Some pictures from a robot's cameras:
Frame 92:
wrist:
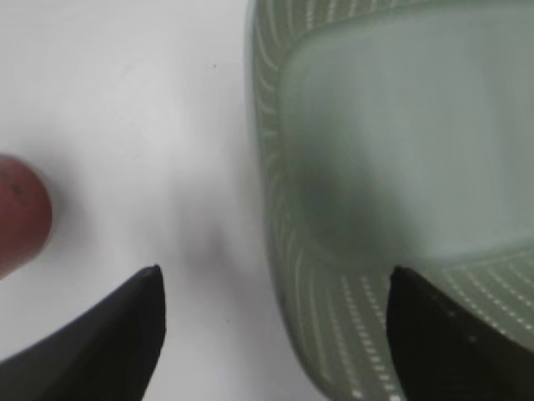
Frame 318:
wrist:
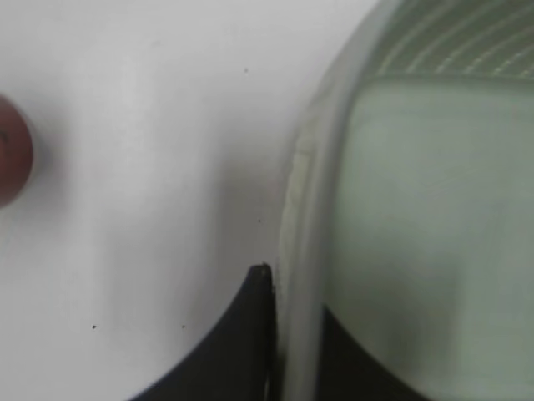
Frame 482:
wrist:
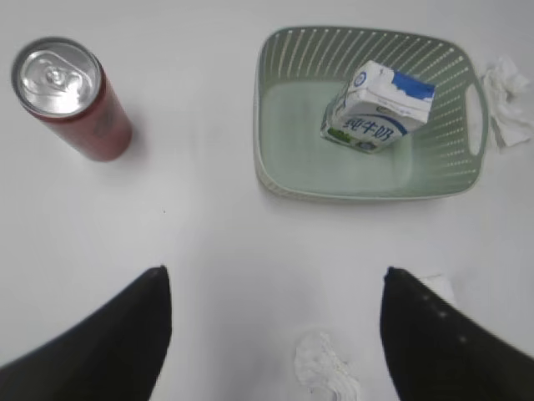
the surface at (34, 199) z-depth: 16.2 inches
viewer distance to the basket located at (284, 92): 18.1 inches
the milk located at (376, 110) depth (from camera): 14.4 inches
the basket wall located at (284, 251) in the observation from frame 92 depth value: 8.1 inches
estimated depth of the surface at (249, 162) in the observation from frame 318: 8.0 inches
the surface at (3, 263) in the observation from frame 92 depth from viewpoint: 7.0 inches
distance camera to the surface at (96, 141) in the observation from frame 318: 7.7 inches
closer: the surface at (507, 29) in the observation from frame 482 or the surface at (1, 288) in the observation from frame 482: the surface at (1, 288) in the observation from frame 482
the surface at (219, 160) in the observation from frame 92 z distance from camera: 8.2 inches
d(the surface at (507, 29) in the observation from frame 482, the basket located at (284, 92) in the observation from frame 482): 11.9 inches
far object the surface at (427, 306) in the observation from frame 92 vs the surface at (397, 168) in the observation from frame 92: the surface at (397, 168) in the observation from frame 92
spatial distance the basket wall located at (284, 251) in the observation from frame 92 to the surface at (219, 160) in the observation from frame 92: 2.2 inches
